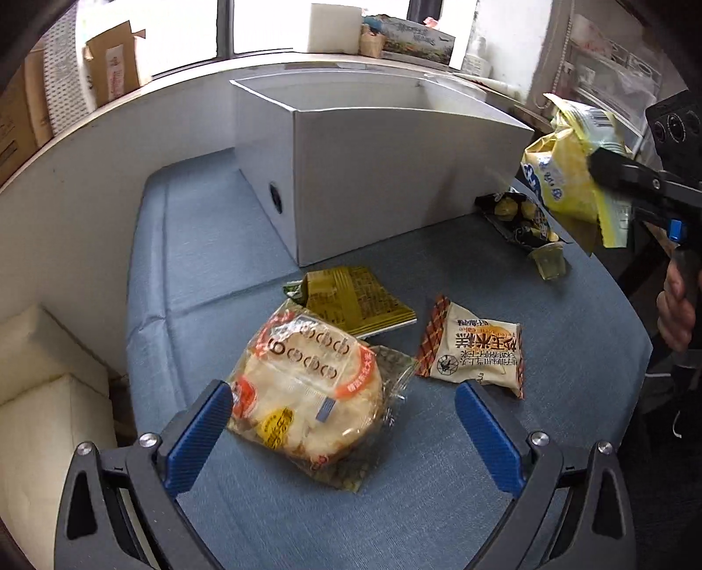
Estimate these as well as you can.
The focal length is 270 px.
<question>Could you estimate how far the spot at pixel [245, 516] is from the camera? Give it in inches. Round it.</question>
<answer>~4 inches</answer>
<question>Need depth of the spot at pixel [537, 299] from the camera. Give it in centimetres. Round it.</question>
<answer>~22 centimetres</answer>
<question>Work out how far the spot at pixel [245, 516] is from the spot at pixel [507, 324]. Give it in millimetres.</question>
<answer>~209 millimetres</answer>
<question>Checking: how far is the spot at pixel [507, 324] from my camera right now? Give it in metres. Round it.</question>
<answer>~0.17 metres</answer>
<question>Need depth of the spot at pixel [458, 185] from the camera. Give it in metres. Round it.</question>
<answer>~0.22 metres</answer>
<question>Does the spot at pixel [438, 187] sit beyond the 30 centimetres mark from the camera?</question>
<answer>no</answer>
